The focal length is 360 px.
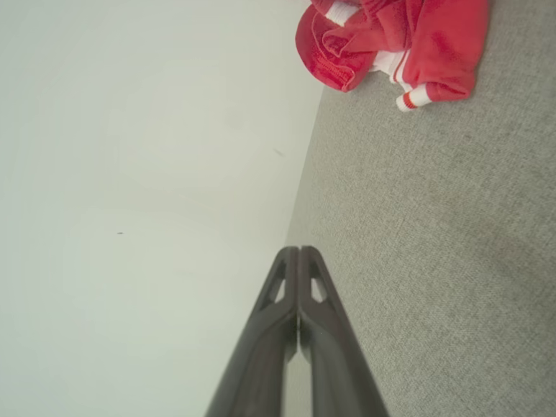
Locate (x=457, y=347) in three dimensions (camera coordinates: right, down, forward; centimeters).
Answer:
(8.2, 6.4, 15.4)

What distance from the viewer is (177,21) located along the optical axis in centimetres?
45.0

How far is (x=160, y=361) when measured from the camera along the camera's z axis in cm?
78.3

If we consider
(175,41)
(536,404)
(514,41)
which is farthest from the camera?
(175,41)

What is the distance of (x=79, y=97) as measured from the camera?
0.487 m

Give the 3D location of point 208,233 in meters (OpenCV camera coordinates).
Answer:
(-0.118, 0.043, 0.622)

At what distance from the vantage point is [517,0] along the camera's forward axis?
0.149m

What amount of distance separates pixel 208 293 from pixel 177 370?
0.804ft

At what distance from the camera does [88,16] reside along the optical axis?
43.9 centimetres

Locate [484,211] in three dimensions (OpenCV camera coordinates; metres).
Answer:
(0.091, 0.001, 0.150)

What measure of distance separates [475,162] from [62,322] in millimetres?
764

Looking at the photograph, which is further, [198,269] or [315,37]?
[198,269]

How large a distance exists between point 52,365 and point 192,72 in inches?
26.12

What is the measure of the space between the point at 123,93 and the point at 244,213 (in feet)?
0.821

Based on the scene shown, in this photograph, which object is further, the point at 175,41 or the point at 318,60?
the point at 175,41

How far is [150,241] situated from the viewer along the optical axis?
61.9cm

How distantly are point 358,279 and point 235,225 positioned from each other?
394mm

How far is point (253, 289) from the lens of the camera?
0.704 meters

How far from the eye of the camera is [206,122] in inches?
20.54

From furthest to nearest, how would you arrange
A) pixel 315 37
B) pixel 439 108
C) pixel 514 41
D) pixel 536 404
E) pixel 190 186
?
pixel 190 186
pixel 315 37
pixel 439 108
pixel 514 41
pixel 536 404

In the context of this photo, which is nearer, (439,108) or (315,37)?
(439,108)

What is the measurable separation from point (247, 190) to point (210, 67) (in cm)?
19.3

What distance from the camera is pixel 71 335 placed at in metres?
0.709
